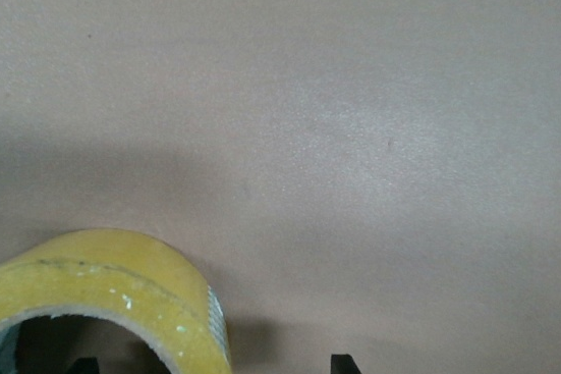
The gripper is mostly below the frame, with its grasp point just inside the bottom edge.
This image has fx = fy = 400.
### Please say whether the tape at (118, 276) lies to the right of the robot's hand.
nope

